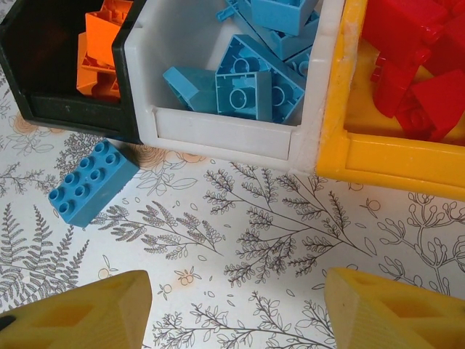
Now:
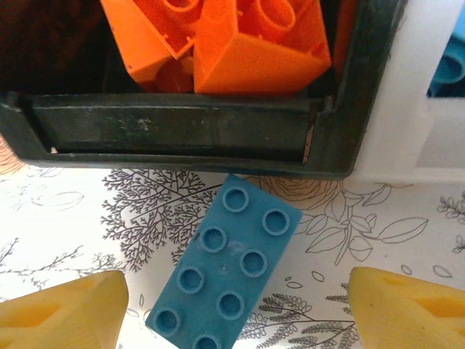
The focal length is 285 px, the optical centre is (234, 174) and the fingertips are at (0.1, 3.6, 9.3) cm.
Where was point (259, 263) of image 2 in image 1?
[97, 175]
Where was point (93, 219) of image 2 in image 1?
[53, 158]
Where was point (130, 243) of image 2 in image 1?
[64, 171]
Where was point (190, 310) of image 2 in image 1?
[64, 191]
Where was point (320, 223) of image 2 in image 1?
[148, 174]
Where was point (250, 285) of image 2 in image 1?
[91, 184]
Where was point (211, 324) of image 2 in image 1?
[69, 198]
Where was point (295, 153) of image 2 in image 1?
[118, 127]
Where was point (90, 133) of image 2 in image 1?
[50, 110]
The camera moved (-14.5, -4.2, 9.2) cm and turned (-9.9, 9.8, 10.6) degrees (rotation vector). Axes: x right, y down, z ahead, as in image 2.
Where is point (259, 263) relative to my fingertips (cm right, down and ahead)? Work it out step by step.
Same point in image 1: (97, 175)
Lens distortion: small
With the camera's turn undone = (97, 175) rotated by (9.9, -9.8, -10.6) degrees = (28, 156)
Parallax in x = 28 - 259 = -231 px
Pixels from centre = 28 - 234 = -206 px
Depth = (focal length × move right - pixels from centre × move ahead) / parallax = (285 × (-14.5) - (-206) × 9.2) / (-231) = (-4132.5 - (-1895.2)) / (-231) = -2237.3 / (-231) = 9.7 cm
Right of the camera = (x - centre x) × depth / focal length = (259 - 234) × 9.7 / 285 = 0.9 cm
Down from the camera = (y - centre y) × depth / focal length = (263 - 174) × 9.7 / 285 = 3.0 cm
From the fingertips = (right, down, depth) - fingertips = (0.9, 3.0, 9.7) - (0.1, 3.6, 9.3) = (0.8, -0.6, 0.4) cm
Is that point where the fingertips would close? maybe
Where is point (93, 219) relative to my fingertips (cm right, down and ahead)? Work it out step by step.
Same point in image 1: (53, 158)
Lens distortion: small
With the camera's turn undone = (53, 158) rotated by (9.9, -9.8, -10.6) degrees = (-33, 146)
Parallax in x = -33 - 93 = -126 px
Pixels from centre = -33 - 234 = -267 px
Depth = (focal length × move right - pixels from centre × move ahead) / parallax = (285 × (-14.5) - (-267) × 9.2) / (-126) = (-4132.5 - (-2456.4)) / (-126) = -1676.1 / (-126) = 13.3 cm
Right of the camera = (x - centre x) × depth / focal length = (93 - 234) × 13.3 / 285 = -6.6 cm
Down from the camera = (y - centre y) × depth / focal length = (219 - 174) × 13.3 / 285 = 2.1 cm
From the fingertips = (right, down, depth) - fingertips = (-6.6, 2.1, 13.3) - (0.1, 3.6, 9.3) = (-6.7, -1.5, 4.0) cm
Is that point where the fingertips would close? no
